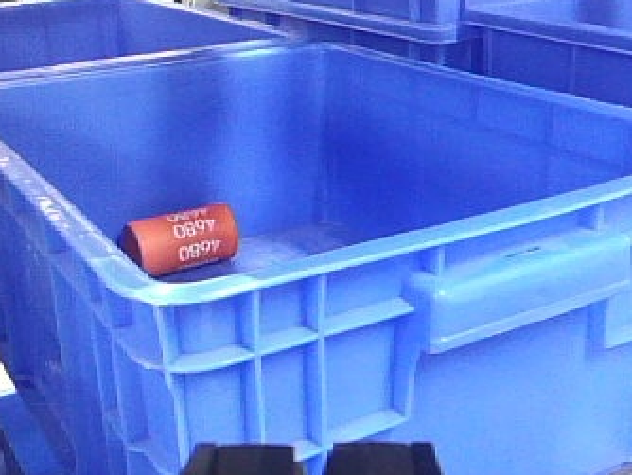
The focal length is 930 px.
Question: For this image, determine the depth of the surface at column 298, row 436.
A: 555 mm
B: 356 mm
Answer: B

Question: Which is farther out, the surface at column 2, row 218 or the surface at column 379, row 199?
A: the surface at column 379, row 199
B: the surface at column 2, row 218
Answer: A

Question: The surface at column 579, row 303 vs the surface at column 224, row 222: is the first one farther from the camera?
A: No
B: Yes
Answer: A

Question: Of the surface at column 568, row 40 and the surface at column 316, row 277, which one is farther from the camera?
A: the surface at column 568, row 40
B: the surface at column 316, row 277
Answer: A

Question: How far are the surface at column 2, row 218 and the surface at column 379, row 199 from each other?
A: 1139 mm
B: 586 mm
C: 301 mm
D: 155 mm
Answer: C

